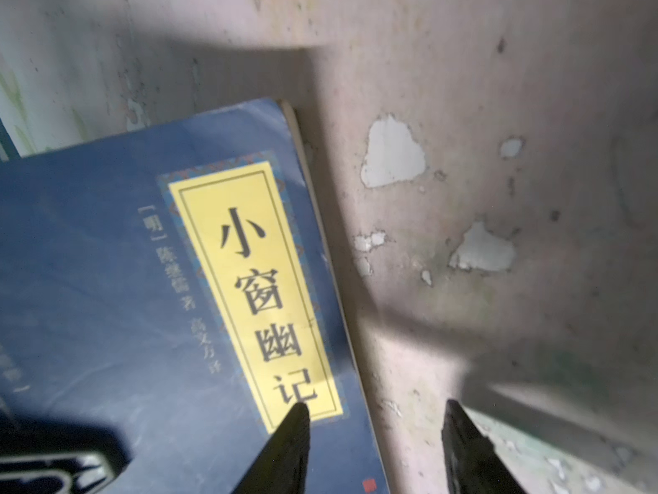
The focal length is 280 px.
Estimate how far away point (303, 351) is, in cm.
9.9
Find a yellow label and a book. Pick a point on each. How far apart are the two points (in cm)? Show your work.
Yellow label: at (229, 203), depth ≈ 8.2 cm
Book: at (153, 322), depth ≈ 9.4 cm
Gap across the image ≈ 4.7 cm
Depth gap = 9.4 − 8.2 = 1.2 cm
Distance = √(gap across the image² + depth gap²) = √(4.7² + 1.2²) = 4.9 cm
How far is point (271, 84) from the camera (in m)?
0.09
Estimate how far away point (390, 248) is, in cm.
9.2
